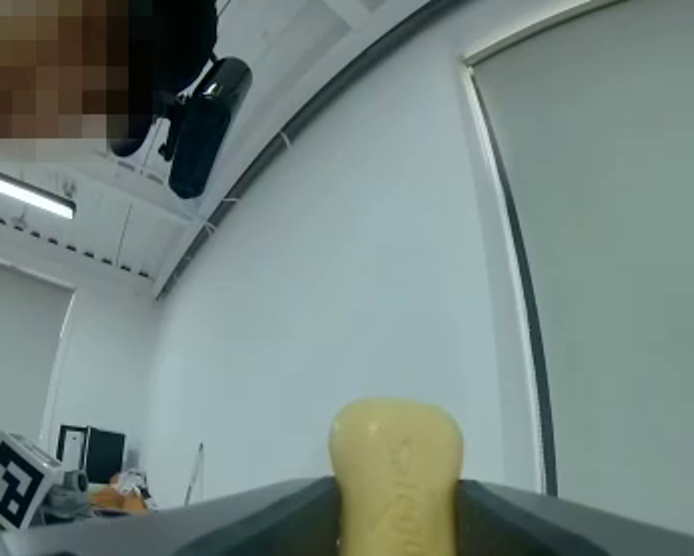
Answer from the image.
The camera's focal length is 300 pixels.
Measured from the camera, the spot at (636,512) is ten inches away.
Between the spot at (582,97) and the spot at (207,255), the more distant from the lens is the spot at (207,255).
The actual distance between the spot at (636,512) and the spot at (640,269) is close to seventeen inches.
The depth of the spot at (630,169) is nineteen inches.
As the crow flies, the spot at (207,255) to the spot at (129,352) is seventy-nine inches.
Between the spot at (129,352) and the spot at (616,290), the one that comes first in depth is the spot at (616,290).
Looking through the camera, the spot at (640,269) is about sixteen inches away.
distance from the spot at (630,169) to the spot at (582,97) is roughly twelve inches
